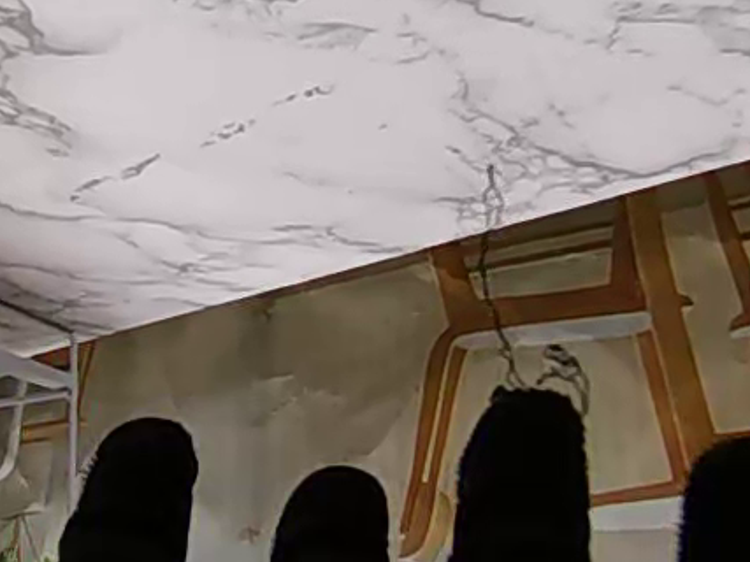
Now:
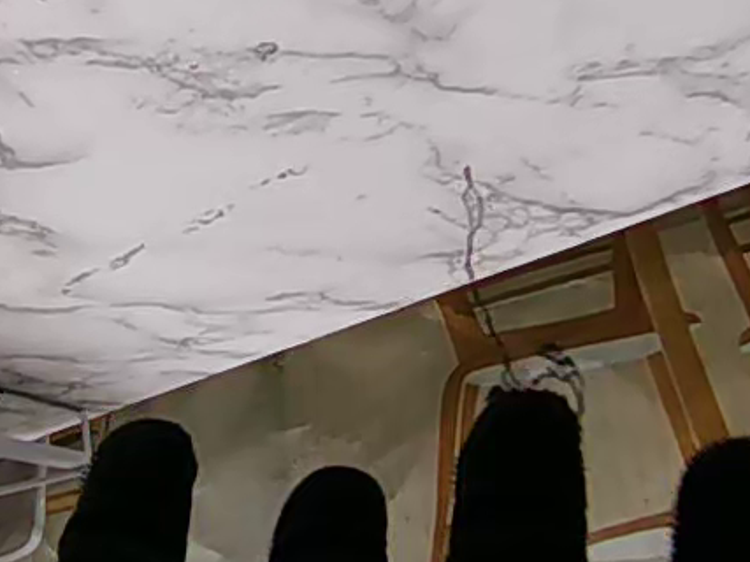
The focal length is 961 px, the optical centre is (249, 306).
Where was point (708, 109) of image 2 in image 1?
[740, 68]
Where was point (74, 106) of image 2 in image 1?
out of view
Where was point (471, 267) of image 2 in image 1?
[481, 216]
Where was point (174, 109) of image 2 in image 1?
[211, 6]
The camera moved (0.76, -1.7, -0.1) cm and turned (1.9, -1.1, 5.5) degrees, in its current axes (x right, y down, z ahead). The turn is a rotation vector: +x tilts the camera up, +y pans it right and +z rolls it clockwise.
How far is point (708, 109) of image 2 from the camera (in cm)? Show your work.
Match in image 1: (740, 68)
Lens distortion: small
Without the rotation = (740, 68) rotated by (-1.9, 1.1, -5.5) degrees = (735, 53)
Parallax in y = 53 − 109 = -56 px
Pixels from centre = 53 − 306 = -253 px
Depth = (focal length × move down − pixels from centre × move ahead) ÷ parallax = (961 × (-1.7) − (-253) × (-0.1)) ÷ (-56) = (-1633.7 − 25.3) ÷ (-56) = -1659 ÷ (-56) = 29.6 cm
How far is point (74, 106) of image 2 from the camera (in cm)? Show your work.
Match in image 1: out of view, so can't triangulate
Estimated depth ≈ 25.3 cm
